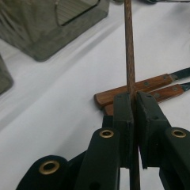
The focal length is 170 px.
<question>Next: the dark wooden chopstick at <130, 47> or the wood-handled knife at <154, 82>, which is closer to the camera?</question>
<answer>The dark wooden chopstick is the nearer one.</answer>
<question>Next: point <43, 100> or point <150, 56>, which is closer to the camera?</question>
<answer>Point <43, 100> is the nearer one.</answer>
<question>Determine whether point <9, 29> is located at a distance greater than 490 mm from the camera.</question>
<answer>No</answer>
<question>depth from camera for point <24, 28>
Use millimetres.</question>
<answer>Estimated at 182 mm.</answer>
